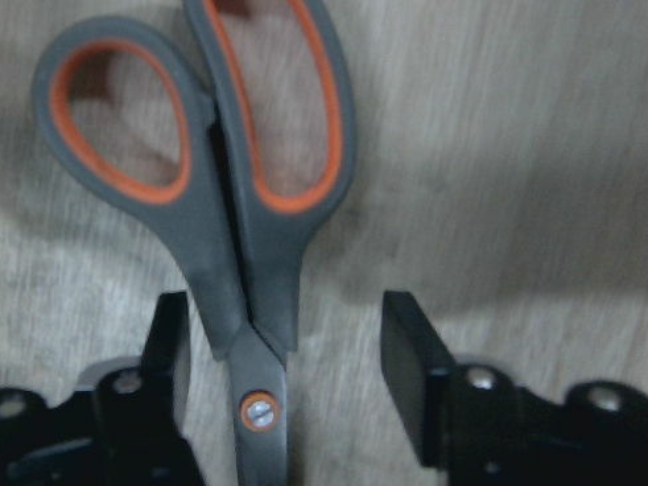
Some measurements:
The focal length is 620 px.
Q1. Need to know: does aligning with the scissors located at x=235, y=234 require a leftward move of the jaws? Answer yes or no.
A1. yes

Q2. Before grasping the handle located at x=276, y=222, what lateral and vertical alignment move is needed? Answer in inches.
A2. left: 0.1 inches; up: 1.0 inches

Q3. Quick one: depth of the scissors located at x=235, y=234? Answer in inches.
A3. ~6.3 inches

